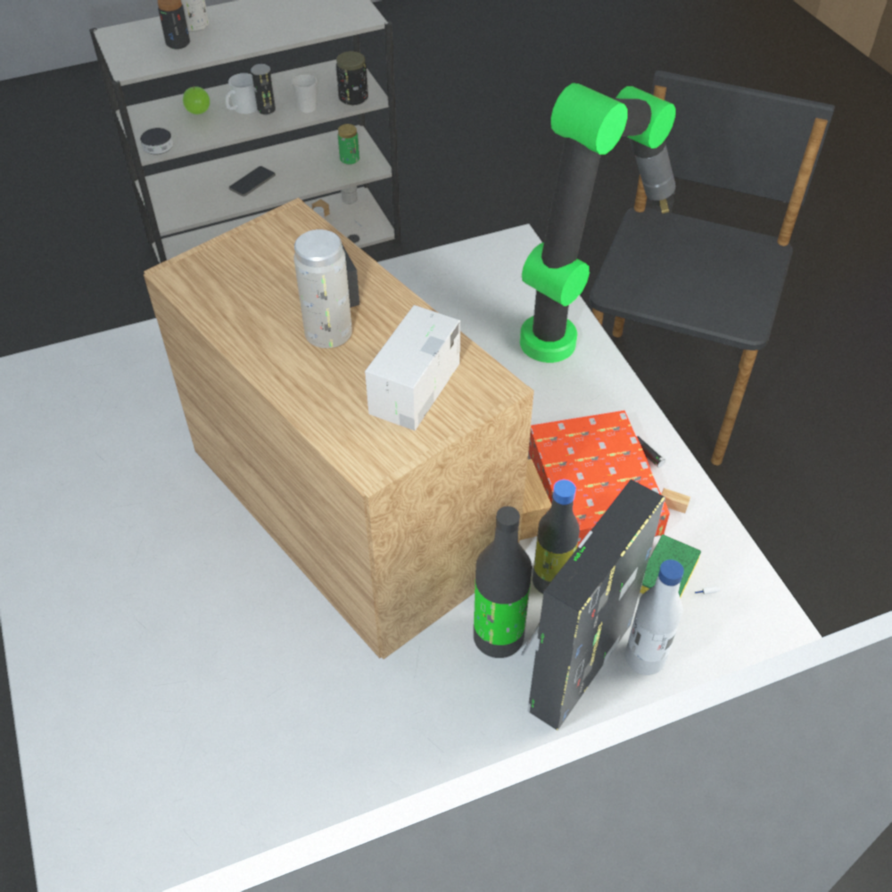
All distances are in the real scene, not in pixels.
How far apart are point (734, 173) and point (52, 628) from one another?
75.61 inches

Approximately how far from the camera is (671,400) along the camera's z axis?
2945 millimetres

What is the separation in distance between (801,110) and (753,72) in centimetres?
183.1

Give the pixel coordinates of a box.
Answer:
(592,602)

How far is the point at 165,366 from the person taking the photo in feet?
6.207

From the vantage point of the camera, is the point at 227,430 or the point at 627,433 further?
the point at 627,433

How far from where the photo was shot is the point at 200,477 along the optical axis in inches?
67.95

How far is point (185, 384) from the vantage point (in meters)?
1.586

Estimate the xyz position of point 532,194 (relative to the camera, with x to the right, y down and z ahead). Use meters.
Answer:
(0.295, -0.865, 3.559)

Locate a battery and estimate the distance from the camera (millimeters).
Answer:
(651,453), 1737 millimeters

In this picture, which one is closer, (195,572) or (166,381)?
(195,572)

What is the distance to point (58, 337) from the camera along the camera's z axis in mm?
3106

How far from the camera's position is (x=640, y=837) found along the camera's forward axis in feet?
3.475

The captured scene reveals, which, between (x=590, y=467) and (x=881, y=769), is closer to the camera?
(x=881, y=769)

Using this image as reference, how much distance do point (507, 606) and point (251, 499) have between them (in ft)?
1.533

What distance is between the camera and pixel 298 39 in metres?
2.784

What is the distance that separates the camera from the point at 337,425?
1.281m

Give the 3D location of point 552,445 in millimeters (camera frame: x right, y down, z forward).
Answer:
(174, -1, 1694)

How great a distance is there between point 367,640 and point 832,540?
5.152 ft
